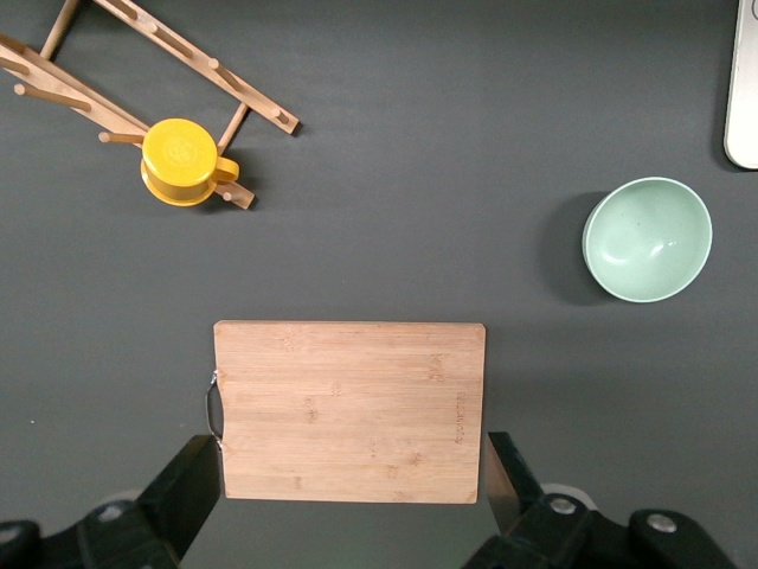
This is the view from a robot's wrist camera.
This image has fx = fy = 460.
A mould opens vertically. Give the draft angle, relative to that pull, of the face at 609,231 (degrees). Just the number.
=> 82
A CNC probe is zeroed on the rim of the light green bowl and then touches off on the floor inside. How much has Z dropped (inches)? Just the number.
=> 2
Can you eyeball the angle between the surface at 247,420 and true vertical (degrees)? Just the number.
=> 89
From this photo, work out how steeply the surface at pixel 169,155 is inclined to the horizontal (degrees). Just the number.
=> 30
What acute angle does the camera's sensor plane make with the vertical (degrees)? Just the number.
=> 81
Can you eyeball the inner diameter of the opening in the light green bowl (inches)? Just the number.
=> 5
